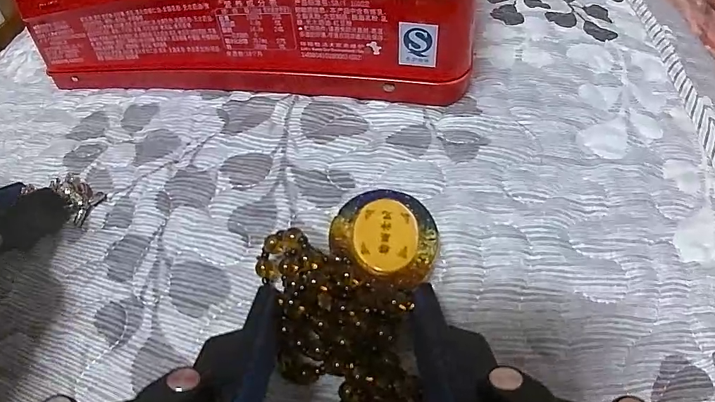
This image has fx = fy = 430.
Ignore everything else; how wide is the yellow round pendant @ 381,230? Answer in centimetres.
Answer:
I'd put it at 3.2 cm.
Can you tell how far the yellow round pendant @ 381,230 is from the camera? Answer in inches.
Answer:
Depth: 5.1 in.
